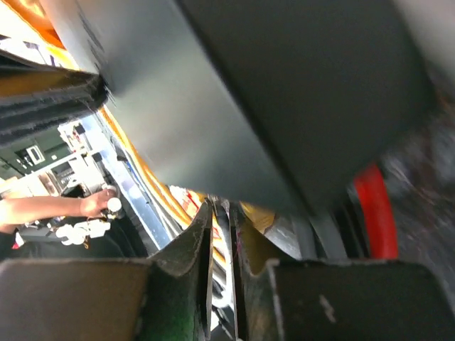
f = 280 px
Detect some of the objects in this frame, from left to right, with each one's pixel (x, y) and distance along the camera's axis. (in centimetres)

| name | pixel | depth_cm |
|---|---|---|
| black box | [279, 106] | 4.5 |
| red tube | [370, 187] | 6.5 |

